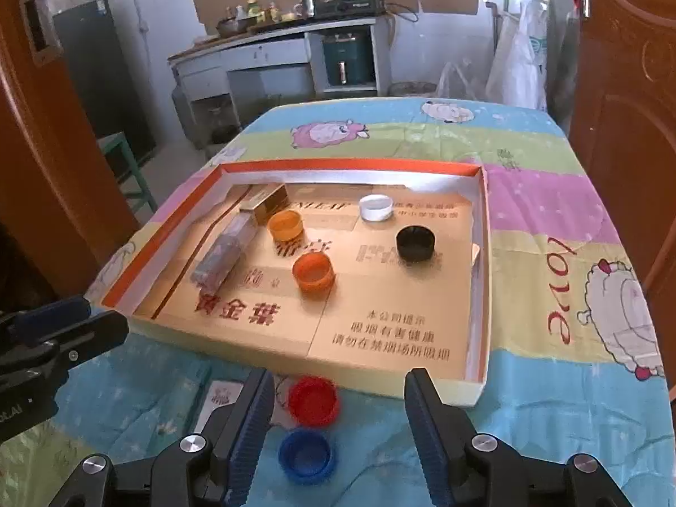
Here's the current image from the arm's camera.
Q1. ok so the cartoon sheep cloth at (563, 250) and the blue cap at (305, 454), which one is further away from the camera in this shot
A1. The cartoon sheep cloth is the farther one.

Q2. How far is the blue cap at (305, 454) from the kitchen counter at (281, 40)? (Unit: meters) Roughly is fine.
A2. Just about 1.79 m.

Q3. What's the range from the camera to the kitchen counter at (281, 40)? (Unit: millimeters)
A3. Approximately 1382 mm.

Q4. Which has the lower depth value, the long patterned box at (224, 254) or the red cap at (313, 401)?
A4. The red cap, it seems.

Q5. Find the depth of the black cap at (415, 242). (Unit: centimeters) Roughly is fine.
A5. The depth is 27 cm.

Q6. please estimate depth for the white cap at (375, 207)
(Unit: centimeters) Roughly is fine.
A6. I'd say 30 cm.

